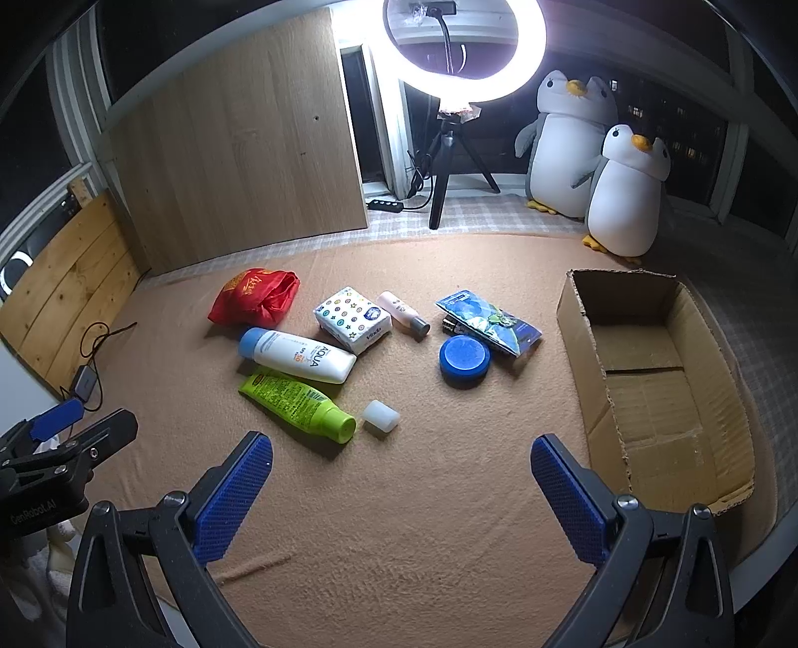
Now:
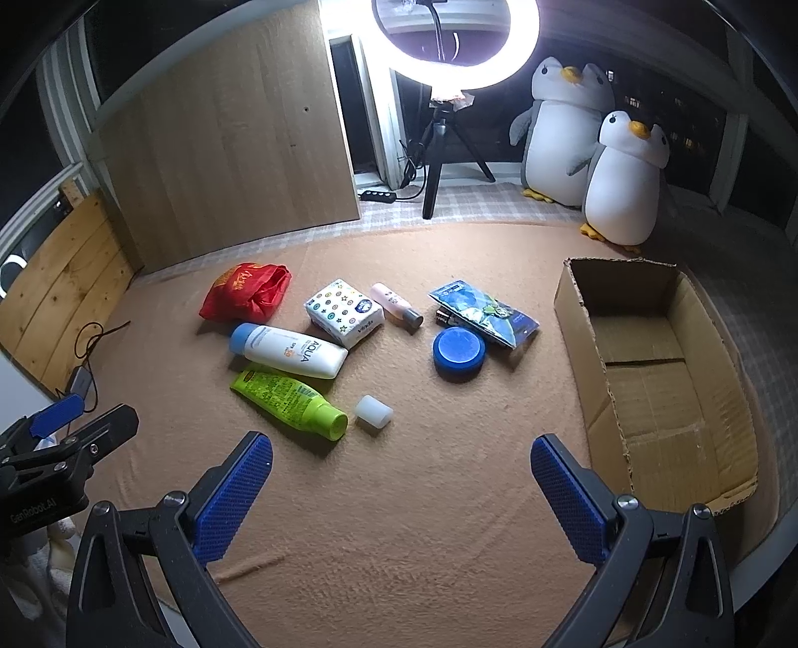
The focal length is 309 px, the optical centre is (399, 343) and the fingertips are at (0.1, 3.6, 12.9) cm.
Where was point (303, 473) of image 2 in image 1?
[310, 475]
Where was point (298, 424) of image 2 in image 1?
[306, 427]
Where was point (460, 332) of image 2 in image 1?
[465, 340]
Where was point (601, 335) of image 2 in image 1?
[602, 344]
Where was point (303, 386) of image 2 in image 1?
[313, 390]
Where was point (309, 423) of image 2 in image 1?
[318, 427]
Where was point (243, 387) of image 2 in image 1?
[252, 390]
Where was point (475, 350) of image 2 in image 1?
[480, 357]
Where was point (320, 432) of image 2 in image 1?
[329, 435]
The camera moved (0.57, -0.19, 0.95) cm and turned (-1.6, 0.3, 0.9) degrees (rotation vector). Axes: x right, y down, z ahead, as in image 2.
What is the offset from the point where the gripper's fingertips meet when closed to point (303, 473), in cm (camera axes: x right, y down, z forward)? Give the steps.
Match in image 1: (310, 475)
Lens distortion: too large to triangulate
Depth by eye ≈ 25.1 cm
Right of the camera ≈ -8.7 cm
Down from the camera ≈ 11.8 cm
Offset = (right, down, depth) - fingertips = (-8.7, 11.8, 25.1) - (0.1, 3.6, 12.9) = (-8.8, 8.2, 12.2) cm
Between the fingers? no
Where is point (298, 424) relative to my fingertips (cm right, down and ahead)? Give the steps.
Match in image 1: (306, 427)
Lens distortion: small
With the camera's turn undone = (306, 427) rotated by (1.6, -0.3, -0.9) degrees = (306, 419)
Disparity in x = 306 - 298 = 8 px, too small to triangulate
Depth by eye ≈ 26.3 cm
Right of the camera ≈ -9.2 cm
Down from the camera ≈ 7.4 cm
Offset = (right, down, depth) - fingertips = (-9.2, 7.4, 26.3) - (0.1, 3.6, 12.9) = (-9.3, 3.8, 13.4) cm
Between the fingers? no
